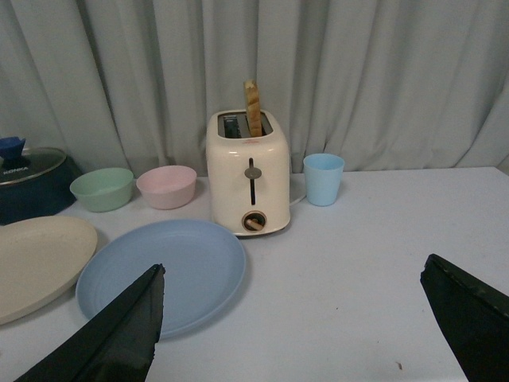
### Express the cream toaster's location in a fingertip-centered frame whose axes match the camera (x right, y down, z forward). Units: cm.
(-1.7, -6.3, 36.5)

